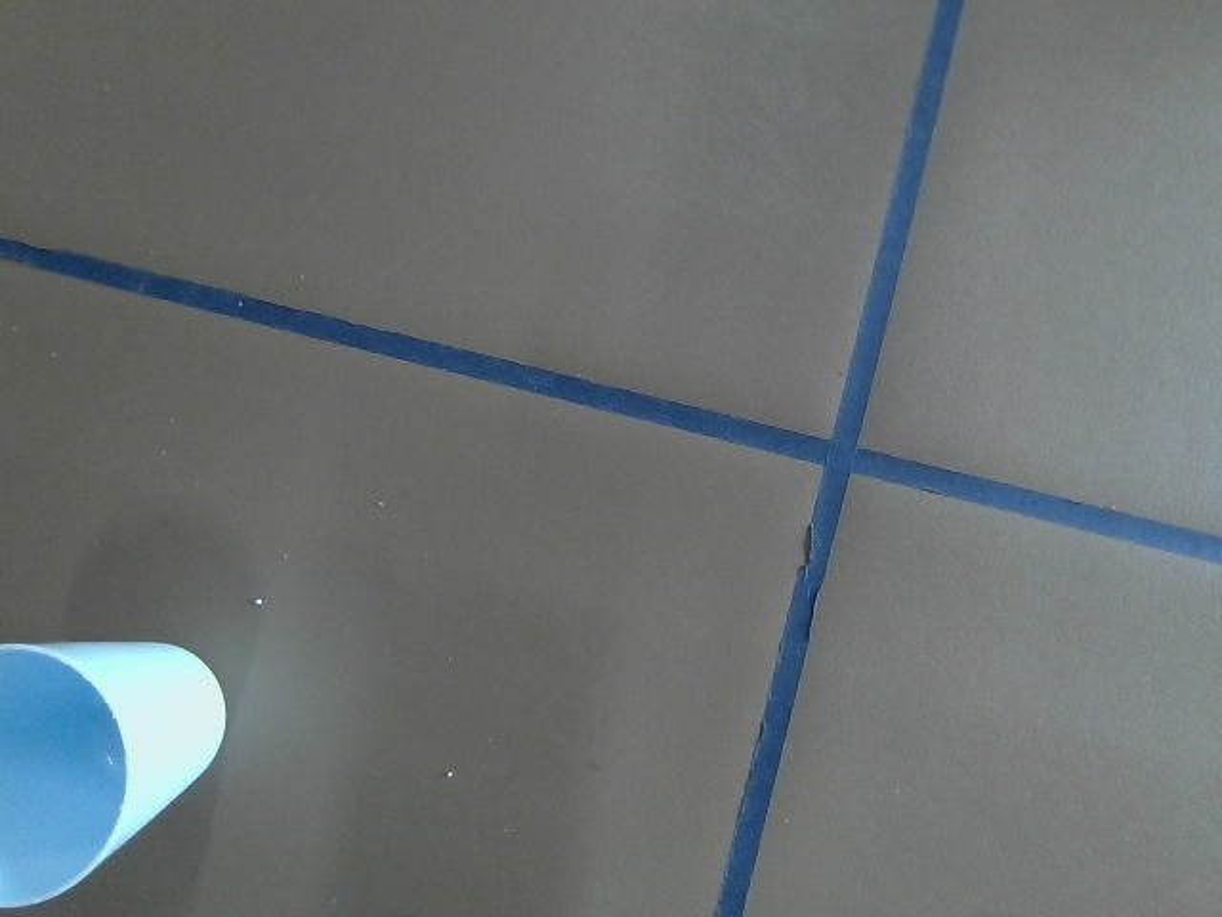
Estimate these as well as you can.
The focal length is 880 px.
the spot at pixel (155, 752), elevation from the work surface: 0.06 m
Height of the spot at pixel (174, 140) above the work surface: 0.00 m
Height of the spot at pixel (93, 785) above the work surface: 0.02 m
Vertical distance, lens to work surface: 0.34 m
